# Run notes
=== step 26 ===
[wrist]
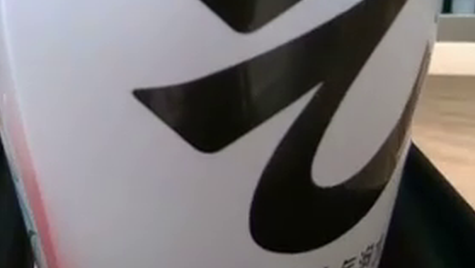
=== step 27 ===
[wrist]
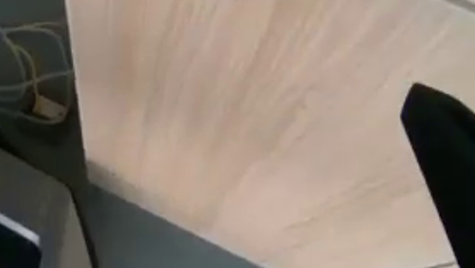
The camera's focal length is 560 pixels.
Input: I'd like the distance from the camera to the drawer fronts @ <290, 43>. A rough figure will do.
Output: about 43 centimeters
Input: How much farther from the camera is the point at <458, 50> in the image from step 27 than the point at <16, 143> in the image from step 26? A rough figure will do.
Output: 31 centimeters
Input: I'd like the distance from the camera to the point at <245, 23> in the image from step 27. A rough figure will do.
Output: about 42 centimeters
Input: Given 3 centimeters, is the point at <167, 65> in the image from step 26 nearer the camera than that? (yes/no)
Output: no
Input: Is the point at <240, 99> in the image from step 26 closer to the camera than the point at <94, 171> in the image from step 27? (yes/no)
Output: yes
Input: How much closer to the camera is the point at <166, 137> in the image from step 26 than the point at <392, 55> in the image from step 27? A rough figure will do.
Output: 34 centimeters
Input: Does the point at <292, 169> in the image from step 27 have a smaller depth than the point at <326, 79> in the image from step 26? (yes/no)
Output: no
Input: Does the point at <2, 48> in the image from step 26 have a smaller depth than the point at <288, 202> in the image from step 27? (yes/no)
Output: yes
